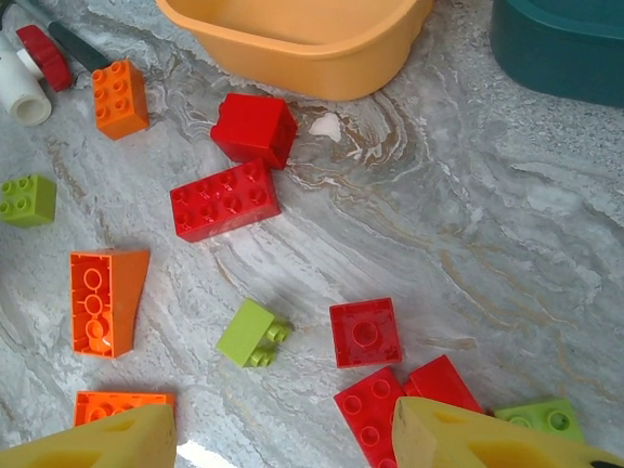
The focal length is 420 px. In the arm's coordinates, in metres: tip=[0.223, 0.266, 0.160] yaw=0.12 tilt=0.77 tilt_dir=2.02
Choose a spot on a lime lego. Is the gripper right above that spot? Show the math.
Lime lego: pixel (252, 333)
Where the gripper would land: (359, 398)
Gap right in the picture ≈ -0.050 m
Gap up in the picture ≈ 0.033 m
Picture right, in the arm's axes = (cos(yaw), sin(yaw)) = (cos(0.12), sin(0.12)) = (0.993, 0.120)
Picture up, in the arm's axes = (-sin(yaw), cos(yaw)) = (-0.120, 0.993)
Move = gap right × picture right + gap up × picture up = -0.050 × (0.993, 0.120) + 0.033 × (-0.120, 0.993) = (-0.054, 0.027) m
Goal = tip + move = (0.223, 0.266) + (-0.054, 0.027) = (0.169, 0.293) m
Length of the move = √((-0.054)² + 0.027²) = 0.060 m
Lined up (within 0.02 m)? 0.060 ≥ 0.02, so no
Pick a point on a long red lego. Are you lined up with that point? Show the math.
Long red lego: pixel (375, 428)
Where the gripper would land: (359, 398)
Gap right in the picture ≈ 0.007 m
Gap up in the picture ≈ -0.014 m
Picture right, in the arm's axes = (cos(yaw), sin(yaw)) = (cos(0.12), sin(0.12)) = (0.993, 0.120)
Picture up, in the arm's axes = (-sin(yaw), cos(yaw)) = (-0.120, 0.993)
Move = gap right × picture right + gap up × picture up = 0.007 × (0.993, 0.120) + (-0.014) × (-0.120, 0.993) = (0.009, -0.013) m
Goal = tip + move = (0.223, 0.266) + (0.009, -0.013) = (0.232, 0.253) m
Length of the move = √(0.009² + (-0.013)²) = 0.016 m
Lined up (within 0.02 m)? 0.016 < 0.02, so yes
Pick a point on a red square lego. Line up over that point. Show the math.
Red square lego: pixel (364, 333)
Where the gripper would land: (359, 398)
Gap right in the picture ≈ 0.006 m
Gap up in the picture ≈ 0.032 m
Picture right, in the arm's axes = (cos(yaw), sin(yaw)) = (cos(0.12), sin(0.12)) = (0.993, 0.120)
Picture up, in the arm's axes = (-sin(yaw), cos(yaw)) = (-0.120, 0.993)
Move = gap right × picture right + gap up × picture up = 0.006 × (0.993, 0.120) + 0.032 × (-0.120, 0.993) = (0.002, 0.032) m
Goal = tip + move = (0.223, 0.266) + (0.002, 0.032) = (0.225, 0.298) m
Length of the move = √(0.002² + 0.032²) = 0.032 m
Lined up already (within 0.02 m)? 0.032 ≥ 0.02, so no
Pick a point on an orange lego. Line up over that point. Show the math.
Orange lego: pixel (120, 98)
Where the gripper would land: (359, 398)
Gap right in the picture ≈ -0.150 m
Gap up in the picture ≈ 0.201 m
Picture right, in the arm's axes = (cos(yaw), sin(yaw)) = (cos(0.12), sin(0.12)) = (0.993, 0.120)
Picture up, in the arm's axes = (-sin(yaw), cos(yaw)) = (-0.120, 0.993)
Move = gap right × picture right + gap up × picture up = -0.150 × (0.993, 0.120) + 0.201 × (-0.120, 0.993) = (-0.173, 0.182) m
Goal = tip + move = (0.223, 0.266) + (-0.173, 0.182) = (0.050, 0.448) m
Length of the move = √((-0.173)² + 0.182²) = 0.251 m
Lined up already (within 0.02 m)? 0.251 ≥ 0.02, so no
